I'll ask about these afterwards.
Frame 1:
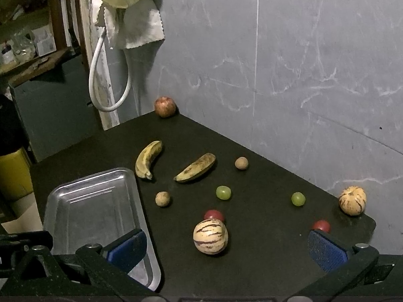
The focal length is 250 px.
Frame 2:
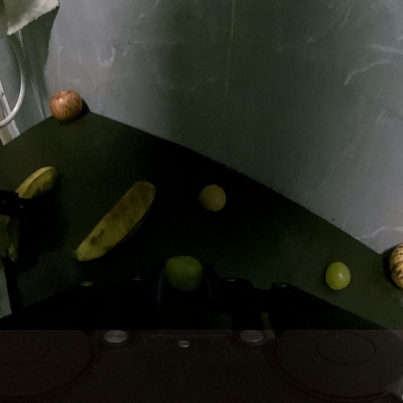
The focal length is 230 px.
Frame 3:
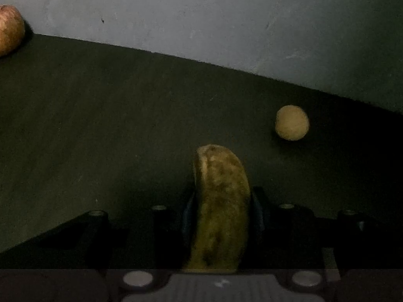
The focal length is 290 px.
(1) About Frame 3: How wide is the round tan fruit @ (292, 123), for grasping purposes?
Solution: I'd estimate 2.7 cm.
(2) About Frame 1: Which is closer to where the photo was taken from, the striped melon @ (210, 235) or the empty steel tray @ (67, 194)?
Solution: That's the striped melon.
